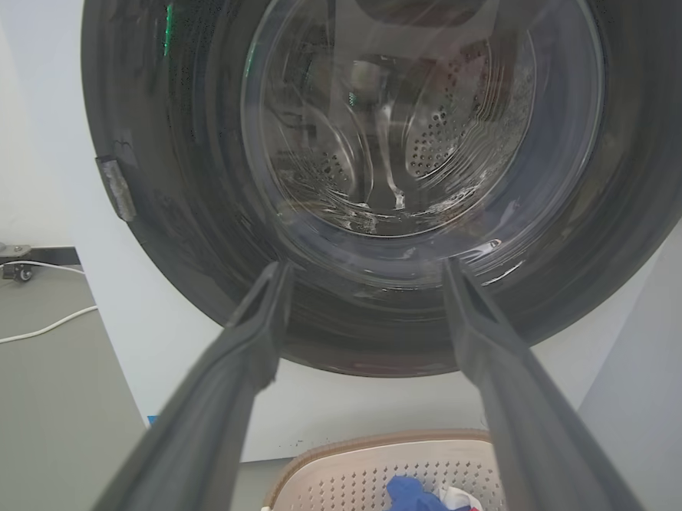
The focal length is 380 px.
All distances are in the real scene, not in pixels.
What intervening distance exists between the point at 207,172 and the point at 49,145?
0.383ft

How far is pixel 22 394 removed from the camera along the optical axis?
2.248ft

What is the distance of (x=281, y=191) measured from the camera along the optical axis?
35.0 cm

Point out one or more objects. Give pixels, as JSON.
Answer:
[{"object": "washing machine door", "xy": [418, 132]}]

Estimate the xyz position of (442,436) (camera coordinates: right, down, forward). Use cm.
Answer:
(11.9, 21.6, 44.0)

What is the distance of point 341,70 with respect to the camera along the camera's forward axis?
1.041ft

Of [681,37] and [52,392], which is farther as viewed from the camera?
[52,392]

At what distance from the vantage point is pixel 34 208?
93.9 cm

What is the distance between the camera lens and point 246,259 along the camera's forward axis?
0.34 m

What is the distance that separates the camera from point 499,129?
0.36 m

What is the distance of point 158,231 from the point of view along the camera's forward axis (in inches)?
11.99

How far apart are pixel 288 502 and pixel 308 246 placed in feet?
0.89

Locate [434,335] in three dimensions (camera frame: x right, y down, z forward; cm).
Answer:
(9.5, 8.2, 37.9)

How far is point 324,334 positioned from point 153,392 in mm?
222

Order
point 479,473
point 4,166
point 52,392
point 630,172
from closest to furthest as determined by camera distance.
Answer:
1. point 630,172
2. point 479,473
3. point 52,392
4. point 4,166

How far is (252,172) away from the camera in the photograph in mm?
326

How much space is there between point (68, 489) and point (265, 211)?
515 mm
